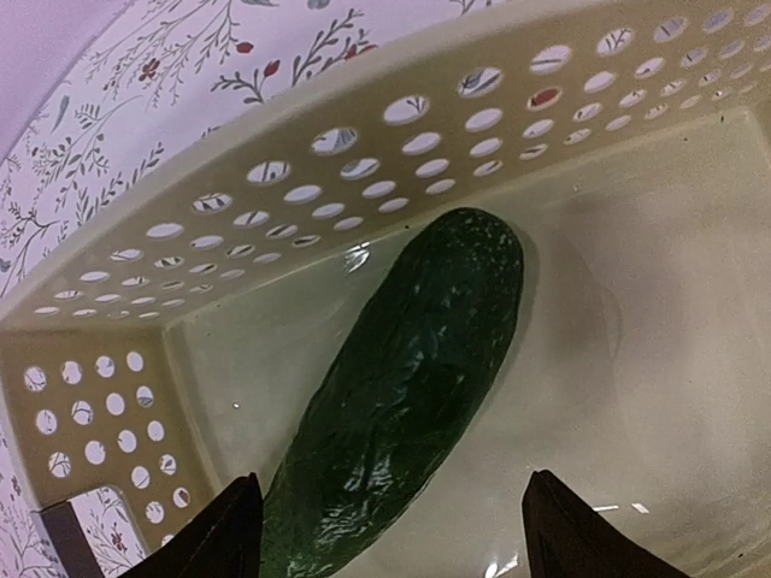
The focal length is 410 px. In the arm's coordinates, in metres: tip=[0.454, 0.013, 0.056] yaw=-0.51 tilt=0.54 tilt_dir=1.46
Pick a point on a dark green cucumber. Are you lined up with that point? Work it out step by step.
Dark green cucumber: at (411, 376)
Going straight down, the gripper lands at: (402, 478)
Error right in the picture ≈ 0.003 m
Error up in the picture ≈ 0.029 m
Picture right, in the arm's axes = (cos(yaw), sin(yaw)) = (cos(-0.51), sin(-0.51)) = (0.873, -0.488)
Picture up, in the arm's axes = (-sin(yaw), cos(yaw)) = (0.488, 0.873)
Move = error right × picture right + error up × picture up = 0.003 × (0.873, -0.488) + 0.029 × (0.488, 0.873) = (0.017, 0.024) m
Target = tip + move = (0.454, 0.013) + (0.017, 0.024) = (0.471, 0.037) m
Distance to move = √(0.017² + 0.024²) = 0.029 m
Lined up (within 0.02 m)? 0.029 ≥ 0.02, so no
